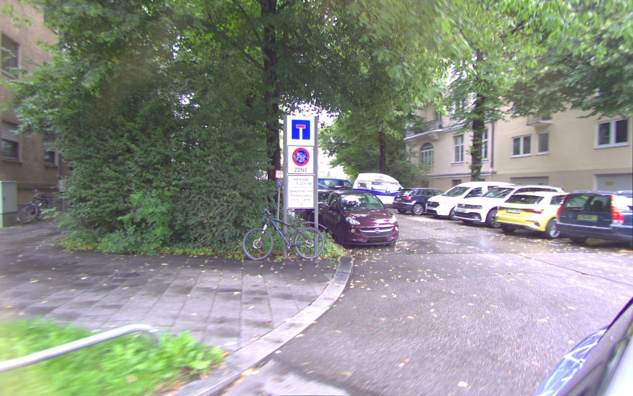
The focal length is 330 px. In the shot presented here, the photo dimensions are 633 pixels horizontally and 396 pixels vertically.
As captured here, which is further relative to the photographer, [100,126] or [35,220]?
[35,220]

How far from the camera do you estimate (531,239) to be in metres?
9.77

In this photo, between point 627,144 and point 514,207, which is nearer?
point 514,207

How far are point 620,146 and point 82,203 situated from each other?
23.7 metres

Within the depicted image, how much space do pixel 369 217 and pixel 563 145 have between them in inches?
709

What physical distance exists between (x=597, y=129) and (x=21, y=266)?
2477 cm

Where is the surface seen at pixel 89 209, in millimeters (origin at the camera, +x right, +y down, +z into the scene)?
(-5130, 345, 7531)

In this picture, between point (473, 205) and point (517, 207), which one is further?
point (473, 205)

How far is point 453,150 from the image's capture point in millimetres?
29676

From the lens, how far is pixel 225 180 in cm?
722

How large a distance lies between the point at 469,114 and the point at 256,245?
15.6m

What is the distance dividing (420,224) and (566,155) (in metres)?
13.3

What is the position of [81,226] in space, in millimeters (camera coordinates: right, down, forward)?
(-5822, 788, 8252)

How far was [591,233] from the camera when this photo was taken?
8.48 metres

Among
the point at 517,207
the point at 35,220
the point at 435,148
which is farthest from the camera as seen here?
the point at 435,148

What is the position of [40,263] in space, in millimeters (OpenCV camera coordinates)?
(-4945, 1216, 5949)

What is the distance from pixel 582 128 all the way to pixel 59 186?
2449cm

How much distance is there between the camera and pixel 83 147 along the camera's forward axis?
297 inches

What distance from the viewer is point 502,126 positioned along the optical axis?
2422 cm

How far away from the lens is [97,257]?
6526 millimetres

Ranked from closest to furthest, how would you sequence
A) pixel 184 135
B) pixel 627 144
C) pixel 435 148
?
pixel 184 135 < pixel 627 144 < pixel 435 148

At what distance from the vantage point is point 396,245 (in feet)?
29.3

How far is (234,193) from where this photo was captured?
26.7 feet
